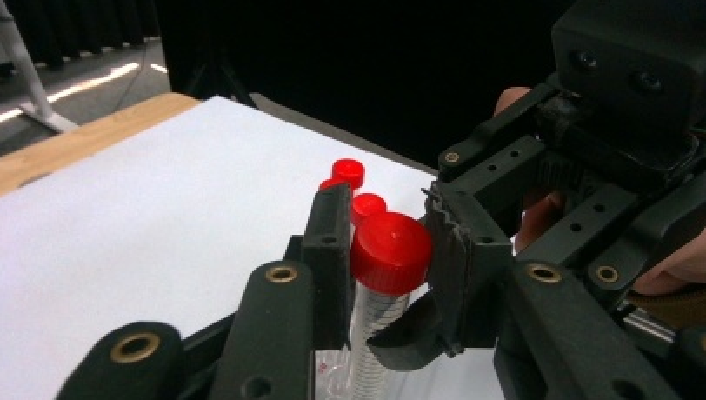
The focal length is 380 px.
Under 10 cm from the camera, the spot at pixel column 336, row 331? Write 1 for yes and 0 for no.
1

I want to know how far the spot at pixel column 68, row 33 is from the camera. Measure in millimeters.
1905 mm.

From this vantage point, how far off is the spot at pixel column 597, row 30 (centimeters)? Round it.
12 cm.

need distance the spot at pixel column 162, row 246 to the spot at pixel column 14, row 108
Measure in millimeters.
1798 mm.

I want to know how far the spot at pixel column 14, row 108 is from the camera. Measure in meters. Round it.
1.57 m.

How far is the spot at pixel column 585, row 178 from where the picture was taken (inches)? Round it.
5 in.

